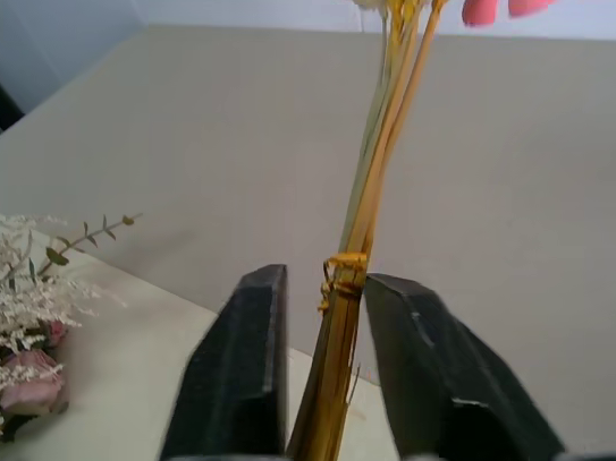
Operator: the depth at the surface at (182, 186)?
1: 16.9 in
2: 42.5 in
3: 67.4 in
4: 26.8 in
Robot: 1: 16.9 in
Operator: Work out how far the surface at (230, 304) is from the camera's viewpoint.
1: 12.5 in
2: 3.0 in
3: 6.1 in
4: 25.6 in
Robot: 2: 3.0 in
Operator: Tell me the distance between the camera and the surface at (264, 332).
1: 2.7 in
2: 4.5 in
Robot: 1: 2.7 in
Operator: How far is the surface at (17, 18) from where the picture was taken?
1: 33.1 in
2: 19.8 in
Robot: 1: 33.1 in
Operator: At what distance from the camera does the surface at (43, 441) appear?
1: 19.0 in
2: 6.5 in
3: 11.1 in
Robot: 3: 11.1 in
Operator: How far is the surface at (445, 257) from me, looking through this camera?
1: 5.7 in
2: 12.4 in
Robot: 2: 12.4 in
